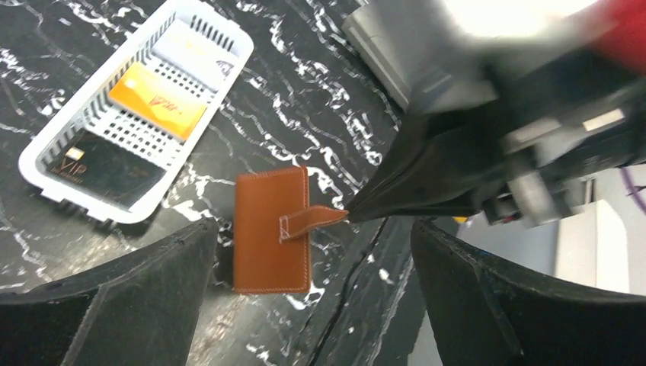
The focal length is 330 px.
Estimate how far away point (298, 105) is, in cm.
47.4
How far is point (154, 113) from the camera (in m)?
0.346
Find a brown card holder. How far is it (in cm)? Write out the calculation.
Position in the image: (267, 232)
Opposite edges: (290, 168), (290, 292)
Size in pixels = 292 - 168 = 124 px
Actual size ~ 10.1 cm
Depth = focal length * actual size / size in pixels = 330 * 10.1 / 124 = 26.9 cm
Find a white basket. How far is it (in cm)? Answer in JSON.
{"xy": [46, 179], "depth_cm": 26.1}
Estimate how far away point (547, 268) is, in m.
0.677
